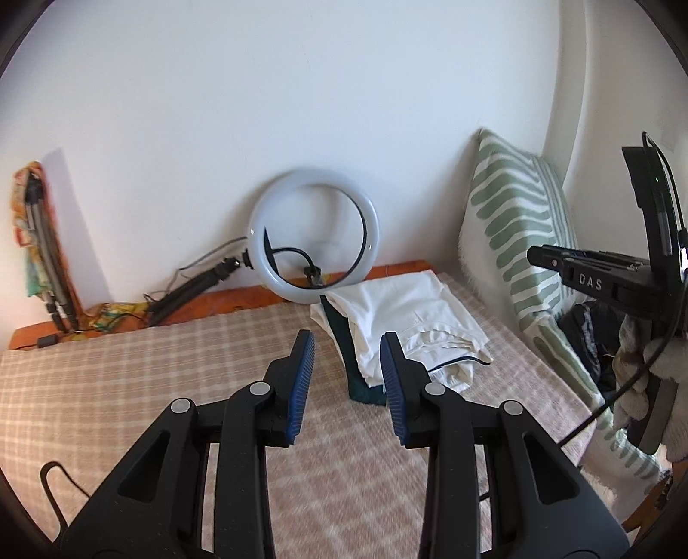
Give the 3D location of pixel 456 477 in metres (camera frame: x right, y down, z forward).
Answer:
(0.025, 0.045, 0.044)

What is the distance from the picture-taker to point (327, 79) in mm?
369

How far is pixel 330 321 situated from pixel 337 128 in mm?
338

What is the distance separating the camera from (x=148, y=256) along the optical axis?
0.39 metres

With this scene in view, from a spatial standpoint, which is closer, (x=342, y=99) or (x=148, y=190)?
(x=148, y=190)

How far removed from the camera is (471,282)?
2.111ft

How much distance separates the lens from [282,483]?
0.758ft

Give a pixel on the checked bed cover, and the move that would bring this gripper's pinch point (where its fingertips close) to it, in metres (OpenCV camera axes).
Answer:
[151, 379], offset (-0.292, 0.120, 0.168)

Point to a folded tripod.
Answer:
[43, 241]

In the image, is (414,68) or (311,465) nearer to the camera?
(311,465)

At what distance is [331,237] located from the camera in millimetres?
547

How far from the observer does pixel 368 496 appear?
23.1cm

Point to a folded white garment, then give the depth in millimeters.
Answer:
(400, 318), 404 millimeters

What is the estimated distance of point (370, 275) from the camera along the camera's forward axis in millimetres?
635

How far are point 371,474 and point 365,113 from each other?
57.2cm

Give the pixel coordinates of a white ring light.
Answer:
(314, 250)

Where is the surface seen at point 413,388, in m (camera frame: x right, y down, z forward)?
(0.021, 0.036, 0.078)

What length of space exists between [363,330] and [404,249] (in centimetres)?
38.1

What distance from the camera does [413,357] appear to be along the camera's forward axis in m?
0.36

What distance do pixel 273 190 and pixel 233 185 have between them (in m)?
0.07
